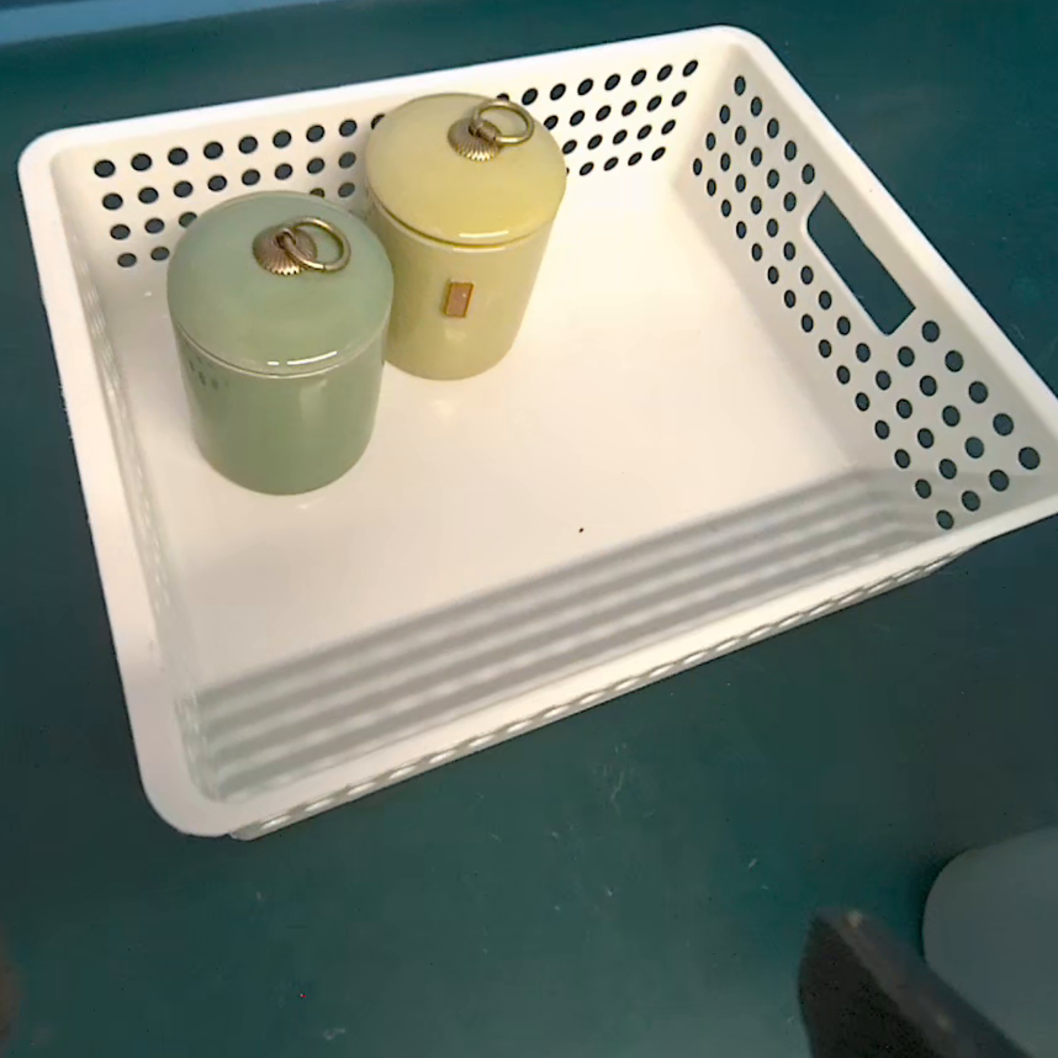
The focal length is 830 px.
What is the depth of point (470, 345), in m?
0.36
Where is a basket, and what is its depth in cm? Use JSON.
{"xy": [765, 421], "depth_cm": 38.1}
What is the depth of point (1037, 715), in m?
0.33
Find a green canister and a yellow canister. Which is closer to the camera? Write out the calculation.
Green canister: pixel (280, 271), depth ~ 28.1 cm
Yellow canister: pixel (461, 154), depth ~ 31.5 cm
Comparison: 28.1 < 31.5
Closer: green canister
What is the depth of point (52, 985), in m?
0.26
